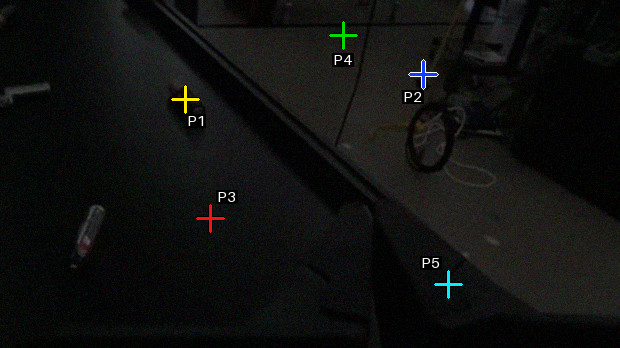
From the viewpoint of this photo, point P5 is 7 cm away.
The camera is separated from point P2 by 316 cm.
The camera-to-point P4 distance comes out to 359 cm.
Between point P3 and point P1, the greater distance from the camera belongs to point P1.
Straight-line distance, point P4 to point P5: 369 cm.
